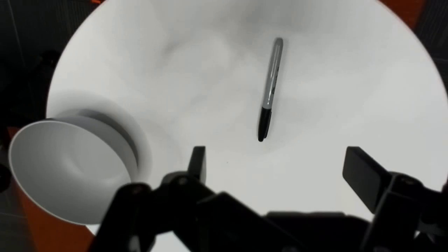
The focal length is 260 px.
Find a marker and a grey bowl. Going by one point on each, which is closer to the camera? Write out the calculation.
Marker: at (271, 84), depth: about 32.6 cm
Grey bowl: at (70, 168), depth: about 41.1 cm
Compare the depths: 32.6 < 41.1
Answer: marker
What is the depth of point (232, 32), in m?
0.305
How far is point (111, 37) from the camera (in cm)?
32.6
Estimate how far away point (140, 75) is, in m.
0.343
